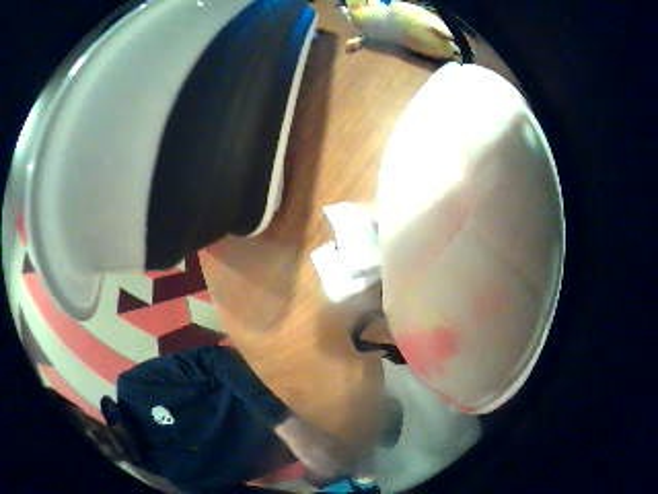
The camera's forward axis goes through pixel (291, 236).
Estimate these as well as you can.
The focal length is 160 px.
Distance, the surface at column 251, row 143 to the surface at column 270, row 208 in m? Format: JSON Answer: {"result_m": 0.041}
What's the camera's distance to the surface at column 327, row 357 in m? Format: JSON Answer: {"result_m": 0.104}
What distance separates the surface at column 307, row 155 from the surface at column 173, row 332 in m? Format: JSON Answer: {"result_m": 1.257}
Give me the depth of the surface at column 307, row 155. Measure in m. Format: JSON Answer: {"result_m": 0.117}
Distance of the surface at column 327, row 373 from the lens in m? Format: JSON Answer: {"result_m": 0.102}
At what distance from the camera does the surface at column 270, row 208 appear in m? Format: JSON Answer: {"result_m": 0.101}
